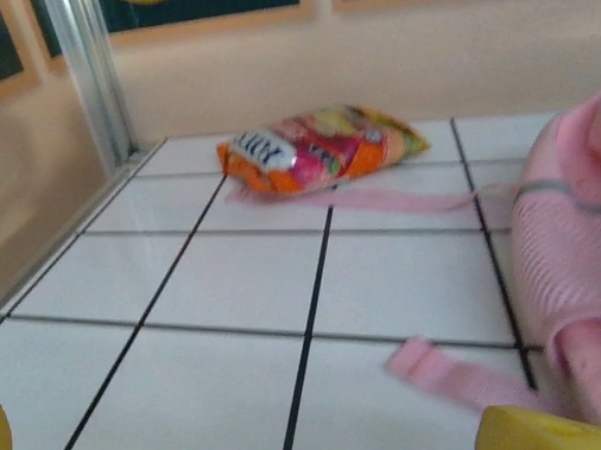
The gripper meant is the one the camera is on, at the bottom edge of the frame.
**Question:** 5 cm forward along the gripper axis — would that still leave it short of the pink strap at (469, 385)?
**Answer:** Yes

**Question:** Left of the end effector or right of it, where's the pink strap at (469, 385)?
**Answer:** Right

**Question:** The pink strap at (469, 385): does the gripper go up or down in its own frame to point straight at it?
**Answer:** Down

